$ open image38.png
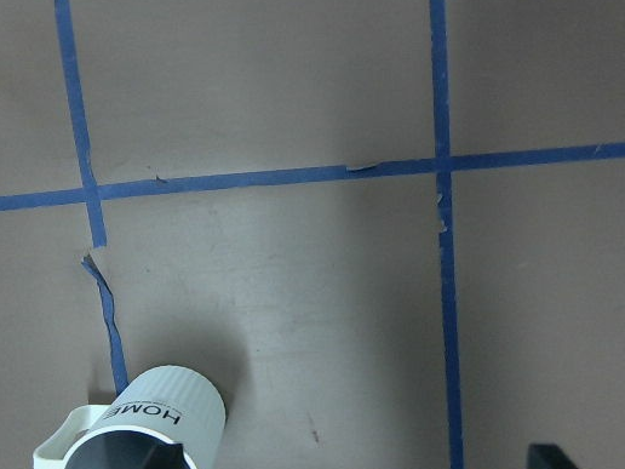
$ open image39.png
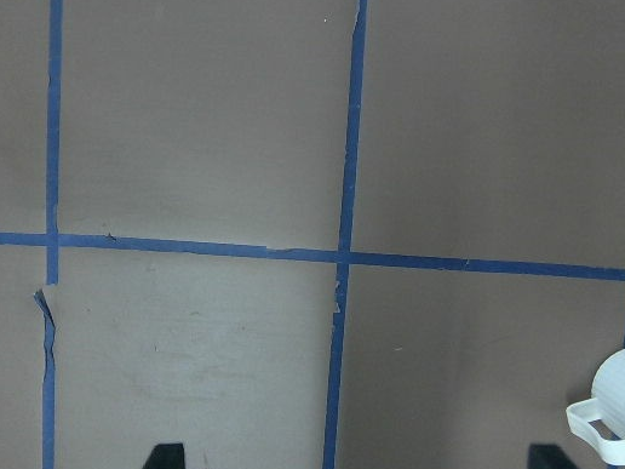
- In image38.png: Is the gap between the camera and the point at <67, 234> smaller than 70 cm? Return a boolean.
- True
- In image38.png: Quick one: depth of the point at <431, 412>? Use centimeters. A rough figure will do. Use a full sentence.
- The picture puts the point at <431, 412> at a depth of 41 cm.
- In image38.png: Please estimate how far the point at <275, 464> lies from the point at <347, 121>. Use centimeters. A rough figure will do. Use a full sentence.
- The straight-line distance between the point at <275, 464> and the point at <347, 121> is 26 cm.
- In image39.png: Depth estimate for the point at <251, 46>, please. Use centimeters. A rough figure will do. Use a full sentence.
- The point at <251, 46> lies at roughly 45 cm from the camera.
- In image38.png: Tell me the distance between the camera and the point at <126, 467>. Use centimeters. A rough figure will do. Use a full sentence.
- From where the picture was taken, the point at <126, 467> is about 37 cm away.
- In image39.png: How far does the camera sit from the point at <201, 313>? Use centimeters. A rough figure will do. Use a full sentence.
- The distance between the lens and the point at <201, 313> is 46 cm.
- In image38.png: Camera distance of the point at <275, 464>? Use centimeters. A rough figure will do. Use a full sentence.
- The distance between the lens and the point at <275, 464> is 42 cm.
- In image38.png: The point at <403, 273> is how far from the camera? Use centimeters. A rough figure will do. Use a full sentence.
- Looking through the camera, the point at <403, 273> is about 39 cm away.
